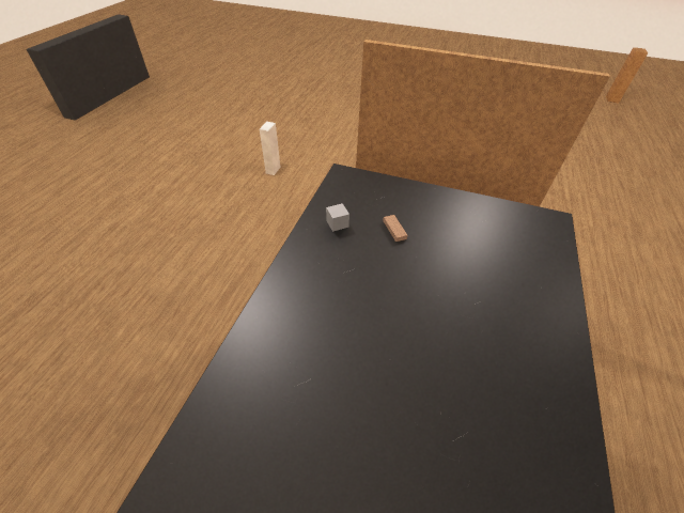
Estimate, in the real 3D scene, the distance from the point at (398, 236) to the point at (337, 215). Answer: 5.9 in
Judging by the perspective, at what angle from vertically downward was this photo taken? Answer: 43°
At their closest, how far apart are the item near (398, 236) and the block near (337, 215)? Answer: 3.4 in
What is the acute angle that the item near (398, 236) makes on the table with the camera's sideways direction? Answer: 71°
